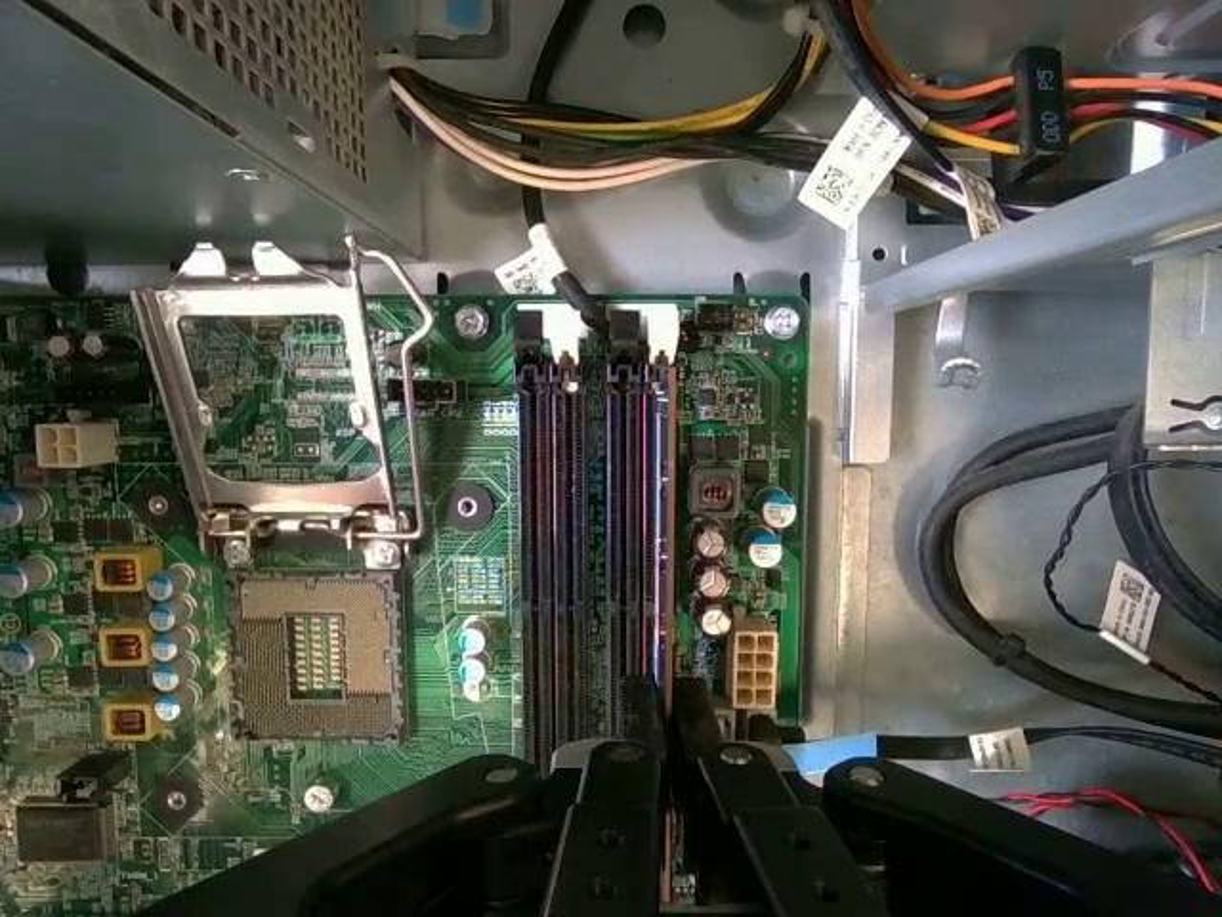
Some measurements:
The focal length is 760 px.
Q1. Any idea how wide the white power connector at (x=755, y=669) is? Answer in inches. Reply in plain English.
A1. 0.5 in wide.

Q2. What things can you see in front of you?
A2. I can see a green circuit board with a CPU socket, a raised metal socket frame, memory slots, capacitors and power connectors, plus bundles of cables, paper labels and a metal case.

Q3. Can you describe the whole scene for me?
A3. I'm looking down into an open metal computer case with a green circuit board mounted inside it. My black gripper is reaching in from the bottom of the view, by the memory slots. Cables in several colours run along the top and right side of the case.

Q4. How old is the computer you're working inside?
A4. I can't tell its age from this photo.

